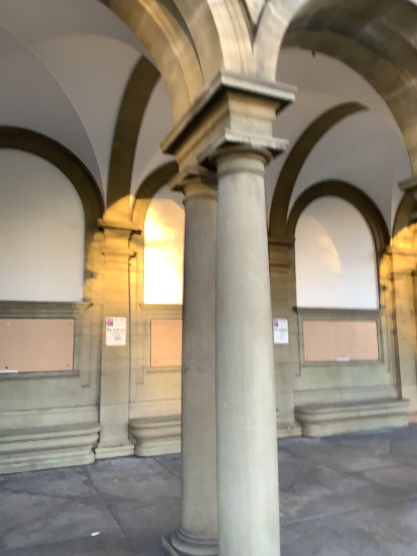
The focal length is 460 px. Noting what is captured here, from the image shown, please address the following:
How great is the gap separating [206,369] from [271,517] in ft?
3.64

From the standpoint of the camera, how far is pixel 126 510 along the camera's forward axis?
4.42 meters

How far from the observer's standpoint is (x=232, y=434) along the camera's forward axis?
3006 millimetres

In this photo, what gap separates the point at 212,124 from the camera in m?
3.40

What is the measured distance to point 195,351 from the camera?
366 cm

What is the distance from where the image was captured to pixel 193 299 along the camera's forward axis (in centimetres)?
374

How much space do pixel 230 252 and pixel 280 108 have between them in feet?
3.76

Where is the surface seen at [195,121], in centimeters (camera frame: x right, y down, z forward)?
(-10, -121, 369)

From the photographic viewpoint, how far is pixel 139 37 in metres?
4.19

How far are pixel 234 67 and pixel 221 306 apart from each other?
174 cm

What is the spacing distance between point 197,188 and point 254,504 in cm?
239

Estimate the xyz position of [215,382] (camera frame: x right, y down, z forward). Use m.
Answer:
(0.05, 0.80, 3.34)

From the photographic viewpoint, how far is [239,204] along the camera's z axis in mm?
3213

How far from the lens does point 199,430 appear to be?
3.57 metres

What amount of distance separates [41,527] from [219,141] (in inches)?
144

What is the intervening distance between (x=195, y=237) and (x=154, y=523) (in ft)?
8.61

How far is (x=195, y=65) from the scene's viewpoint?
12.4ft

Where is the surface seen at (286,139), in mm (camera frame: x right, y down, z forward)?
(588, -989, 3416)
